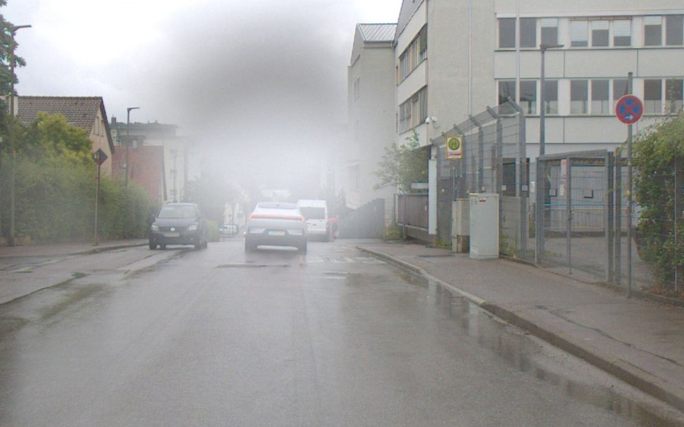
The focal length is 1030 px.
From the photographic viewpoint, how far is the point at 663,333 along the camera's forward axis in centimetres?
1094

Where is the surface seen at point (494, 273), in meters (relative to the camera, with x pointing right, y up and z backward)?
(3.01, -1.12, -20.41)

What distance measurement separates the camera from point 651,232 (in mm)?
15108

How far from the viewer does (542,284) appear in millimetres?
17791

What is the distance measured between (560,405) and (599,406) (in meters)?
0.29

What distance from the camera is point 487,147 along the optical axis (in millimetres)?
26848

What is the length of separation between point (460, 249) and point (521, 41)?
112 feet

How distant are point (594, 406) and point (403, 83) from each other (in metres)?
64.7

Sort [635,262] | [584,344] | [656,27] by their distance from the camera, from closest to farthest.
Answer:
1. [584,344]
2. [635,262]
3. [656,27]

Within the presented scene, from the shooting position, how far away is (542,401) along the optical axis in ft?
26.2

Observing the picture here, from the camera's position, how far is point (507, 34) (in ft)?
199

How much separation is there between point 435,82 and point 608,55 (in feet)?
30.2

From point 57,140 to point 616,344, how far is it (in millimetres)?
39917

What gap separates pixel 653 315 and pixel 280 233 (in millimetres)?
19988

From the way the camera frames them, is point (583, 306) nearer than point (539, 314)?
No

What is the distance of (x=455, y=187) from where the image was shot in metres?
32.8

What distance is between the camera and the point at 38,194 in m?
32.1

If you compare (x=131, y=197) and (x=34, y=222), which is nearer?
(x=34, y=222)

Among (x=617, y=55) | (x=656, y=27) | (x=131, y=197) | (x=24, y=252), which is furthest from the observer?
(x=656, y=27)

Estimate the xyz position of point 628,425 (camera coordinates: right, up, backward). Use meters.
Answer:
(2.00, -1.41, -7.25)

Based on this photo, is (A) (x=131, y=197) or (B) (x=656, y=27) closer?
(A) (x=131, y=197)

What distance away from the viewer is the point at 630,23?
54.2m

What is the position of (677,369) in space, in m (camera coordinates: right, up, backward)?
(2.83, -1.26, -8.76)
